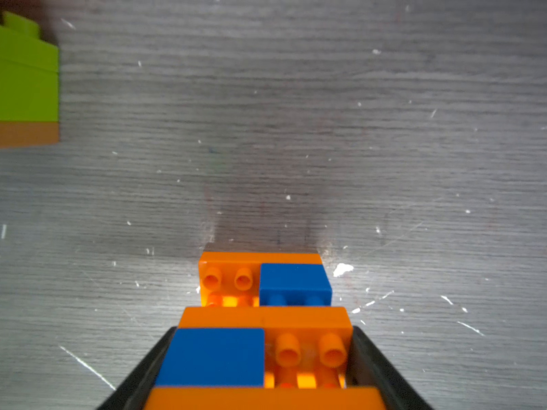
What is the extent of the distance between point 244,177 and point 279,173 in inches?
0.68

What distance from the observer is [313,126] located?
104mm

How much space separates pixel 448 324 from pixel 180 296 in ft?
0.51

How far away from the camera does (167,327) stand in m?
0.14

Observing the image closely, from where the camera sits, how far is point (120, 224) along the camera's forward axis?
0.12m

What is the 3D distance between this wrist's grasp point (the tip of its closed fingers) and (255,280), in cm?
2.8

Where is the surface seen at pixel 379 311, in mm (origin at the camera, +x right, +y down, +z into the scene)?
(61, 57, 132)

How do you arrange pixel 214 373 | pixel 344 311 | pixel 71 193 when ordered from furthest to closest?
pixel 71 193, pixel 344 311, pixel 214 373

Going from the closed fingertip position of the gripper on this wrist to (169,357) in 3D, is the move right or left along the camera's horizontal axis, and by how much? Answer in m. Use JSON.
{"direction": "left", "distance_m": 0.033}

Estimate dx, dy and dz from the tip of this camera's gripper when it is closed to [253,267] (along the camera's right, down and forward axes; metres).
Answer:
(-0.010, -0.021, 0.022)

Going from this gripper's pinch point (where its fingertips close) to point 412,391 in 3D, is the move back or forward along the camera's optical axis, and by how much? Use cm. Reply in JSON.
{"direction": "back", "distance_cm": 3.4}

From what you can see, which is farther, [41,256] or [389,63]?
[41,256]

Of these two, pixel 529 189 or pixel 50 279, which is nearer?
pixel 529 189

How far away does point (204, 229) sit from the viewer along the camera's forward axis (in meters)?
0.12

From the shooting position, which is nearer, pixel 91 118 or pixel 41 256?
pixel 91 118

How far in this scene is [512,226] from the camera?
11.5 cm

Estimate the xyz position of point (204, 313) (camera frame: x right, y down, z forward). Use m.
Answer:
(-0.027, 0.039, 0.088)

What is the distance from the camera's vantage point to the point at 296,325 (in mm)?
85

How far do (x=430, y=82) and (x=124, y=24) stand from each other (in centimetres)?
12.8

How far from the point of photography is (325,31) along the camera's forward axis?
93mm

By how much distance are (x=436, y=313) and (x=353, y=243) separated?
0.07 meters

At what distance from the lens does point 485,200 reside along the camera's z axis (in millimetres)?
112

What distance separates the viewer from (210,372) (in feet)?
0.23

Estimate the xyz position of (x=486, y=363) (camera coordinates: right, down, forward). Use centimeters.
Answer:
(13.2, 9.1, 14.2)

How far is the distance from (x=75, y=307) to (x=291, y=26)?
7.18 inches

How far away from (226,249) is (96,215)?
0.07 meters

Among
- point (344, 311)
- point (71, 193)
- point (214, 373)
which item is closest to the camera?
point (214, 373)
